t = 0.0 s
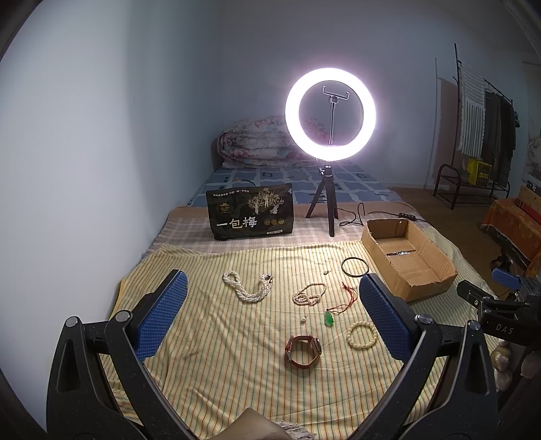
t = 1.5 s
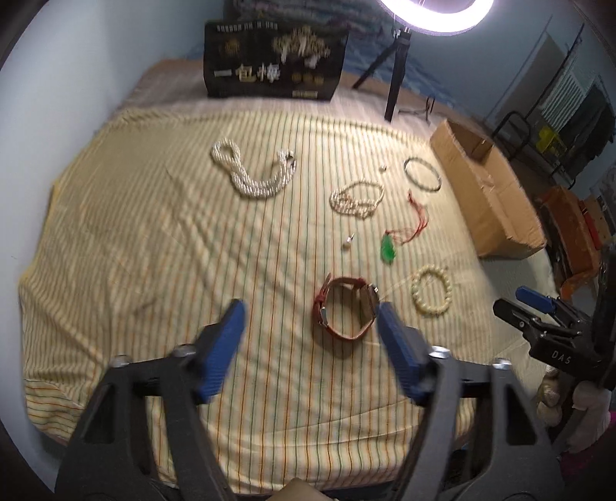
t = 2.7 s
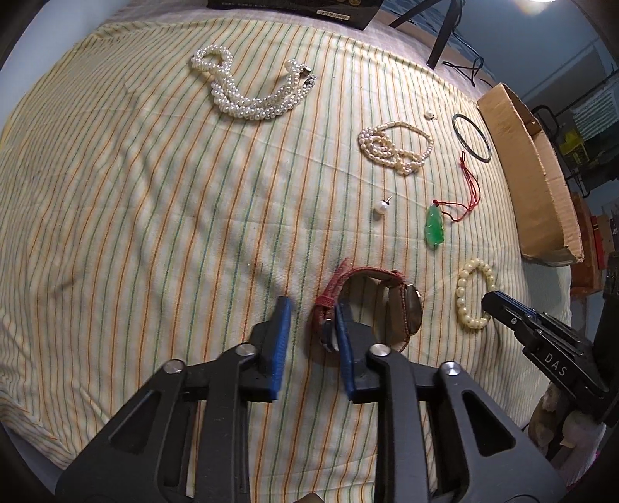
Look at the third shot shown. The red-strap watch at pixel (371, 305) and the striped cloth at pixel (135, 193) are 155mm apart.
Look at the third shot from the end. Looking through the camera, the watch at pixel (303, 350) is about 290mm away.
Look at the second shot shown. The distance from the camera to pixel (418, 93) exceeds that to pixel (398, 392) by 397mm.
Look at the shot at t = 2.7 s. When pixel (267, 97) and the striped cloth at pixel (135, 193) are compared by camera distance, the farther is pixel (267, 97).
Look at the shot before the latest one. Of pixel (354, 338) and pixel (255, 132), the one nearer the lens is pixel (354, 338).
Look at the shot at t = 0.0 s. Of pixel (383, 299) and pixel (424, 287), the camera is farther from pixel (424, 287).
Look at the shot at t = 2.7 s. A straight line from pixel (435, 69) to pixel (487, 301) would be 338mm long.
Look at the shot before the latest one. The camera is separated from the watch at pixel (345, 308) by 218mm.
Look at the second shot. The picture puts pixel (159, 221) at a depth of 214mm.
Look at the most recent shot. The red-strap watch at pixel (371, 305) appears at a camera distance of 135mm.
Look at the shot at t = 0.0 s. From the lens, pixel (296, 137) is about 507mm away.
